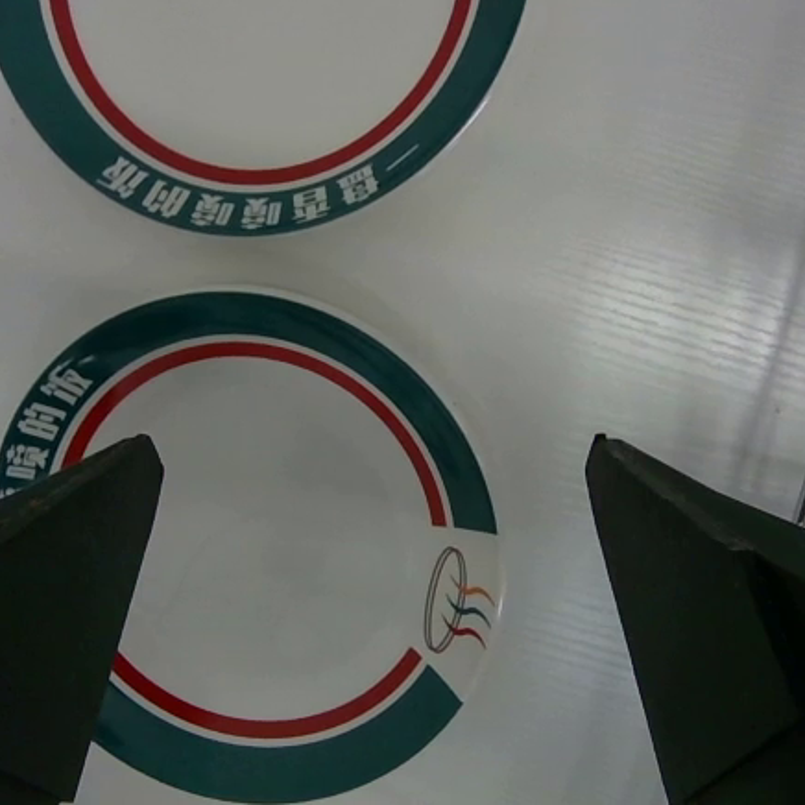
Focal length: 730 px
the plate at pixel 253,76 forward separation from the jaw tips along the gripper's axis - 17.0 cm
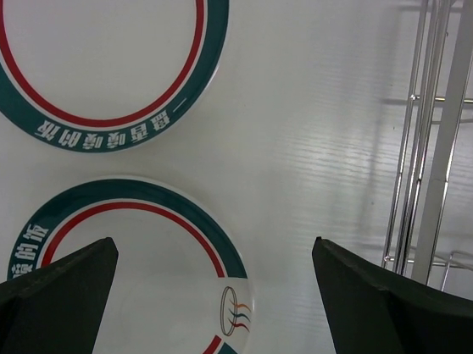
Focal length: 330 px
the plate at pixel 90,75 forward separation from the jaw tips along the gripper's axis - 15.6 cm
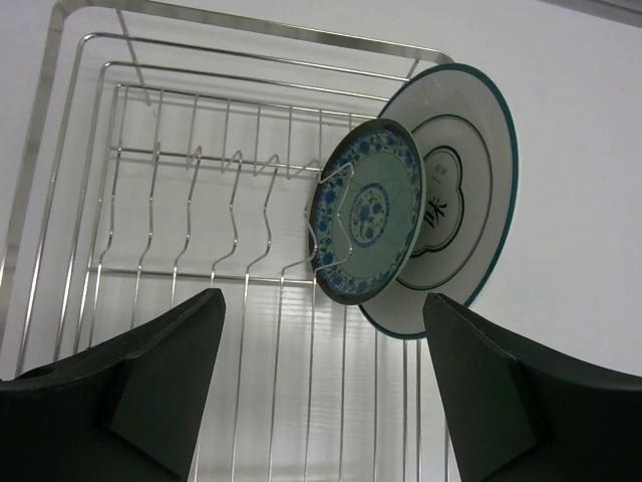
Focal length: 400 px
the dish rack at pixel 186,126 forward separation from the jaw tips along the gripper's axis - 26.0 cm
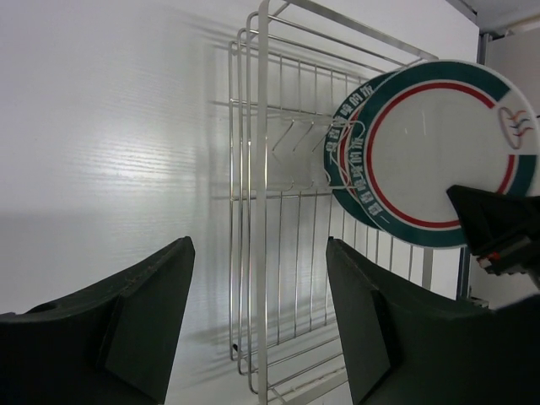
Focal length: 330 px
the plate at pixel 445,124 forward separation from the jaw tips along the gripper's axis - 20.6 cm
